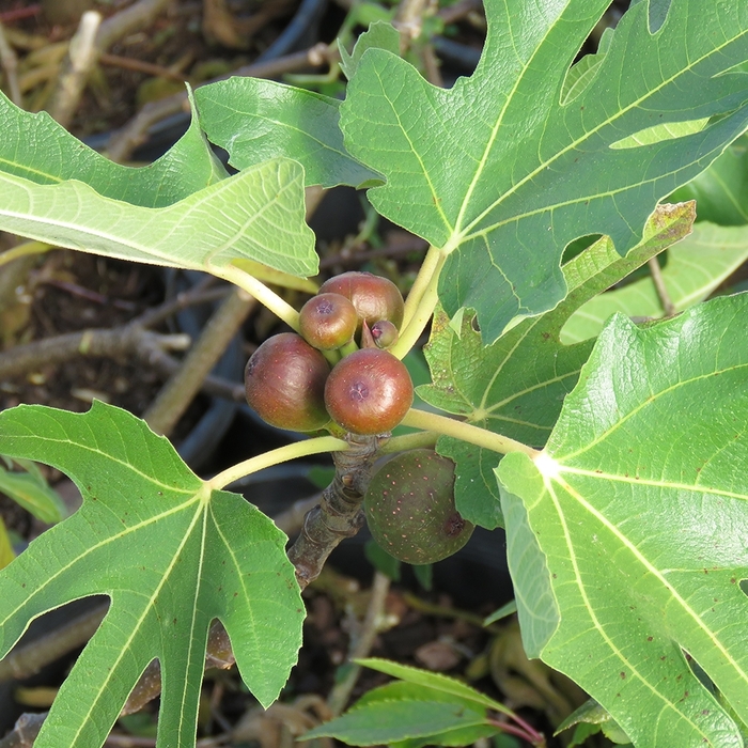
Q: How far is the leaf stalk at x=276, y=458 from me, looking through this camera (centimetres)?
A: Roughly 43.1 cm from the viewpoint.
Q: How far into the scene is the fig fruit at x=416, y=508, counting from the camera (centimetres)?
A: Looks like 44.9 cm.
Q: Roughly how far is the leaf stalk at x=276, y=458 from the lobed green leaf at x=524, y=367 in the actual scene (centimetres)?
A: Around 9.8 cm, point to point.
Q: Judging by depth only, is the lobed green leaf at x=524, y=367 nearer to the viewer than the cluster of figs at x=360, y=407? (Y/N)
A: N.
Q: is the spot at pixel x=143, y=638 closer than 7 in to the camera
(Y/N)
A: N.
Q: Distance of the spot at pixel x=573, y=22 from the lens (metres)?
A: Maybe 0.421 m.
